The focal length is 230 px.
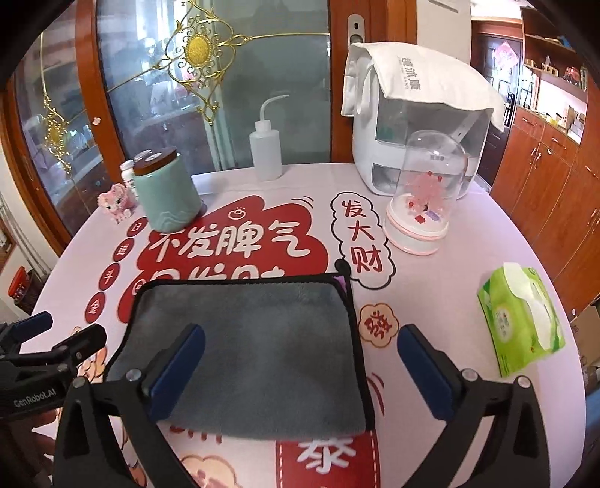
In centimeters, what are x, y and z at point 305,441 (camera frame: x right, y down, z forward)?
(0.5, 17.3, 16.5)

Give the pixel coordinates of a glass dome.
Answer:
(423,195)

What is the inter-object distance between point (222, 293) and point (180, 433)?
181 millimetres

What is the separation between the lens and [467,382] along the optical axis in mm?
58

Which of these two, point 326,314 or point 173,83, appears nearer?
point 326,314

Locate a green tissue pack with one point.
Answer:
[521,319]

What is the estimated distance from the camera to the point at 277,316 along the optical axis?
0.252 meters

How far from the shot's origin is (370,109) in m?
0.293

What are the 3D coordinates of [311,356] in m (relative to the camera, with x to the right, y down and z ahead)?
(0.010, 0.098, 0.215)

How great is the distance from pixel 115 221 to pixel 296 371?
53.4 cm

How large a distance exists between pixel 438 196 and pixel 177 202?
1.350 ft

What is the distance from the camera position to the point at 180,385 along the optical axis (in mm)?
78

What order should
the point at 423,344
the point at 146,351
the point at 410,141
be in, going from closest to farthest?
the point at 423,344 < the point at 146,351 < the point at 410,141

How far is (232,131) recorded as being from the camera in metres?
0.504

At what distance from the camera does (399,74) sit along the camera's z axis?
0.229 metres

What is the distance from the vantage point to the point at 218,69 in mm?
368

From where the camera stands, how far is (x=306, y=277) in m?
0.285

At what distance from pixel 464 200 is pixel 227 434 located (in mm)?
592

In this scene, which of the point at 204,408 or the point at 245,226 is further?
the point at 245,226
